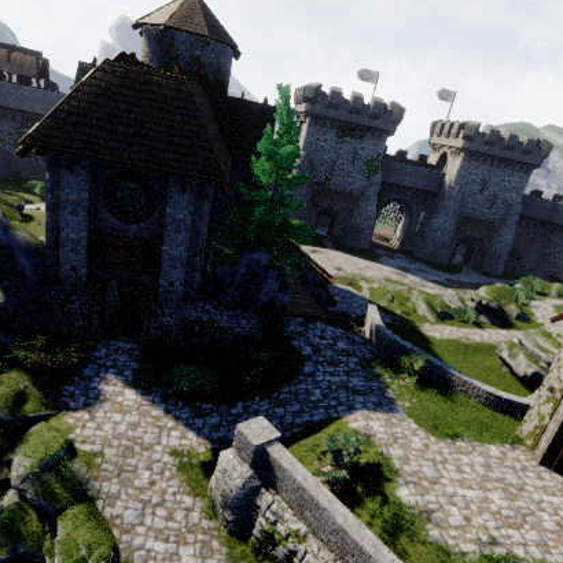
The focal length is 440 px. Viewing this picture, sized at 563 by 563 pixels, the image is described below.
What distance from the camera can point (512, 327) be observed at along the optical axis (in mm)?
30668

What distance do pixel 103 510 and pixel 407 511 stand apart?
8465mm

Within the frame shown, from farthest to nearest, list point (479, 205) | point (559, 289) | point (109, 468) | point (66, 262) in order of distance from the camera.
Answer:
point (479, 205), point (559, 289), point (66, 262), point (109, 468)

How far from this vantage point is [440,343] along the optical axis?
26720 millimetres

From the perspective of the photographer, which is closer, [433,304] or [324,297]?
[324,297]

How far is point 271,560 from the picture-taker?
11.5m

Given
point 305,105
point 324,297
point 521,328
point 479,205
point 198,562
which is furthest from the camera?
point 479,205

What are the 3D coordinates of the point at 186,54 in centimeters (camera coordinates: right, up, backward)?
(-548, 1300, -2640)

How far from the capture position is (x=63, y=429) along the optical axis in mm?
14034

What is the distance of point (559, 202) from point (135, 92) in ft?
212

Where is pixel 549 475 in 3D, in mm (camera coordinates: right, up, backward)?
(8521, -6177, -13460)

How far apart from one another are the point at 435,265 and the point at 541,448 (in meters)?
45.2

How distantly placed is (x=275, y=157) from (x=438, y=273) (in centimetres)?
3905

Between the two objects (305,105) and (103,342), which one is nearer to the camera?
(103,342)

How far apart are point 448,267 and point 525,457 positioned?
4680cm

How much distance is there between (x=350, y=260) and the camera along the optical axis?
4938 centimetres

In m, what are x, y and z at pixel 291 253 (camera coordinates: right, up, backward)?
(0.51, 1.32, -21.59)

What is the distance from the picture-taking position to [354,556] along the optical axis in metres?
9.95

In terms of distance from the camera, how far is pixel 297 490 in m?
11.3

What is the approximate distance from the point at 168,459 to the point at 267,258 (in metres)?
8.91

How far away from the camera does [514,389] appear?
75.7ft

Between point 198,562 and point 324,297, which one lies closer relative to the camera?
point 198,562

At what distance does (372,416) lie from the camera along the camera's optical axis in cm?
1460
